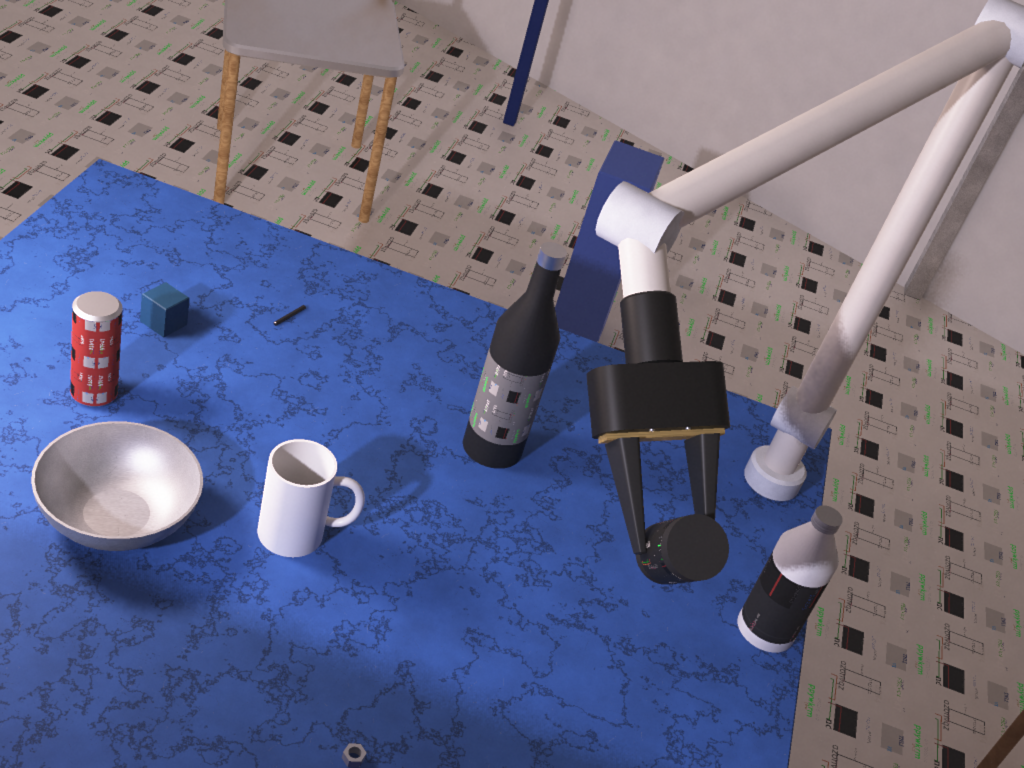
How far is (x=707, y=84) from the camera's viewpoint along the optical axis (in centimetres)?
396.1

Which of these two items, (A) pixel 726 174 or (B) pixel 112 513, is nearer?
(A) pixel 726 174

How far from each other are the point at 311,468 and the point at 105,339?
0.900 ft

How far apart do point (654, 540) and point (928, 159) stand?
59.0cm

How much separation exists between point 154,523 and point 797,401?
77.2 cm

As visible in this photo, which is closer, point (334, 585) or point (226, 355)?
point (334, 585)

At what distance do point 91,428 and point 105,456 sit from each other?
0.037m

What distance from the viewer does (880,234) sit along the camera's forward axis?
57.95 inches

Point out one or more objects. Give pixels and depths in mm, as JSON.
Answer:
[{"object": "mug", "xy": [301, 506], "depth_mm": 1342}]

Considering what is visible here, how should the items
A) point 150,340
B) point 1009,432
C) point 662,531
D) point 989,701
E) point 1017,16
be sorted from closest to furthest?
point 662,531 < point 1017,16 < point 150,340 < point 989,701 < point 1009,432

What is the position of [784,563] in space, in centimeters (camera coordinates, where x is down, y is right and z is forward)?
(19.2, 29.2, 138.0)

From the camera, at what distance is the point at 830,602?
2.760m

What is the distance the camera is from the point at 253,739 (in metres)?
1.212

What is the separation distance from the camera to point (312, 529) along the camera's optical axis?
1374 mm

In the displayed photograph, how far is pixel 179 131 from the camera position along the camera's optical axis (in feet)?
11.700

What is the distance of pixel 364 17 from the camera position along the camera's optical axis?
3.324m

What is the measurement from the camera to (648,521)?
61.64 inches

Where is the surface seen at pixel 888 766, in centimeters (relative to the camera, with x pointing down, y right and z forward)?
(72.9, 71.8, 245.9)
